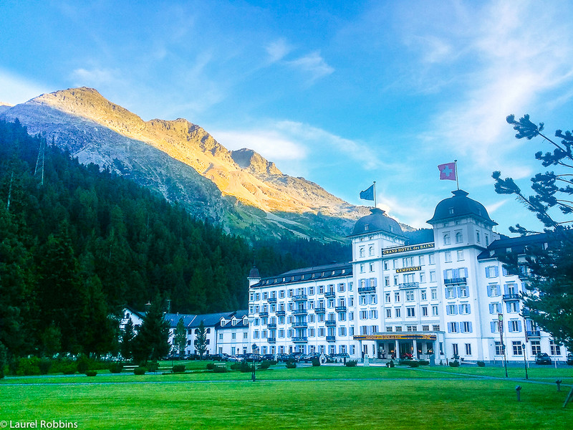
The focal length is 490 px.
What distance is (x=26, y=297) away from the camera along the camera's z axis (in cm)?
6638

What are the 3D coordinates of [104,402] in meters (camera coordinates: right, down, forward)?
(-8.34, 8.60, 22.50)

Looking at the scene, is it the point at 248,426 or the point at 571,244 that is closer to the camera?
the point at 248,426

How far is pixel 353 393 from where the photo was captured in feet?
89.6

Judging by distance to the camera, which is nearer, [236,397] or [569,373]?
[236,397]

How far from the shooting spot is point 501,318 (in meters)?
47.9

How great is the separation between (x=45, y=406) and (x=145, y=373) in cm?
3606

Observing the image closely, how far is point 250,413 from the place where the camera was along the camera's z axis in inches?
728

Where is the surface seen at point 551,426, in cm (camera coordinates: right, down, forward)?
(853, 678, 1575)

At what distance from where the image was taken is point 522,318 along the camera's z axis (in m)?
77.6

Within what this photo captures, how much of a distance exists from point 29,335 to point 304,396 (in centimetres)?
5768

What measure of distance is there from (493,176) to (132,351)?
187 ft

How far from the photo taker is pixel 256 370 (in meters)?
59.1

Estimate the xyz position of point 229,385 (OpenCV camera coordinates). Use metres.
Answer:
(-4.08, 12.20, 35.12)

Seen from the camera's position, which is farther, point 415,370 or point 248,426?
point 415,370

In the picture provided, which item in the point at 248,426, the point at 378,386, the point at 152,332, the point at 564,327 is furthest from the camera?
the point at 152,332

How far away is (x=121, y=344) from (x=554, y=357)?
6480cm

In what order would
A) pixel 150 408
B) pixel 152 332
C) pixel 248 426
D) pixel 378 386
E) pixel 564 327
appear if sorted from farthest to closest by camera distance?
pixel 152 332 → pixel 564 327 → pixel 378 386 → pixel 150 408 → pixel 248 426

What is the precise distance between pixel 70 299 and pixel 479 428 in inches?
2874

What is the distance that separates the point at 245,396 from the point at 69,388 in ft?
45.4

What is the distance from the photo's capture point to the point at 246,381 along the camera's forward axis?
3884 cm

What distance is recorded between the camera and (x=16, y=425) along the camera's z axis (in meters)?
14.8

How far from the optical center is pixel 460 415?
18.2 m
